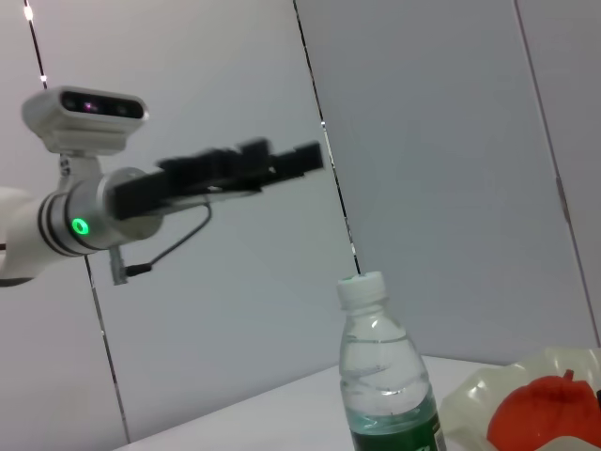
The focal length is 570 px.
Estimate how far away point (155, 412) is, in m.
0.795
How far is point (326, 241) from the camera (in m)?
0.915
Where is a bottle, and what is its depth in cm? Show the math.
Position in the image: (385, 382)
Endpoints: (341, 376), (421, 358)
Apparent size = sqrt((421 - 341)**2 + (376 - 358)**2) = 82 px
Real size ~ 5.3 cm
Distance = focal length * real size / apparent size = 570 * 5.3 / 82 = 36.8 cm
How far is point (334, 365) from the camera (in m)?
0.902
